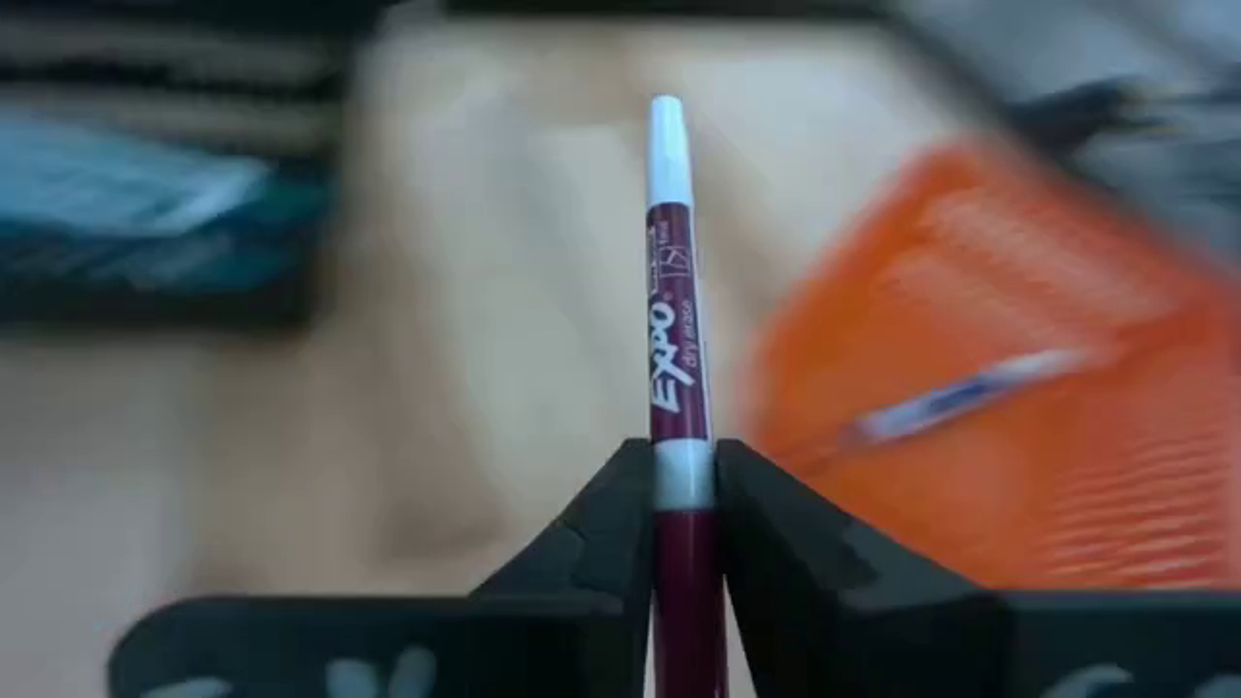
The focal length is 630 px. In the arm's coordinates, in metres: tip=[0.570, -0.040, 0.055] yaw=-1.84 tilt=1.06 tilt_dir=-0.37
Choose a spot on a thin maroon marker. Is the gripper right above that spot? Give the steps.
Thin maroon marker: pixel (671, 291)
Going straight down, the gripper lands at: (684, 461)
Offset right in the image: about -0.005 m
Offset up in the image: about 0.027 m
Image right, in the arm's axes = (cos(yaw), sin(yaw)) = (cos(-1.84), sin(-1.84)) = (-0.266, -0.964)
Image up, in the arm's axes = (-sin(yaw), cos(yaw)) = (0.964, -0.266)
Move = offset right * image right + offset up * image up = -0.005 * (-0.266, -0.964) + 0.027 * (0.964, -0.266) = (0.027, -0.002) m
Target = tip + move = (0.570, -0.040) + (0.027, -0.002) = (0.597, -0.042) m
Distance to move = sqrt(0.027^2 + (-0.002)^2) = 0.027 m
Lined up (within 0.02 m)? 0.027 >= 0.02, so no
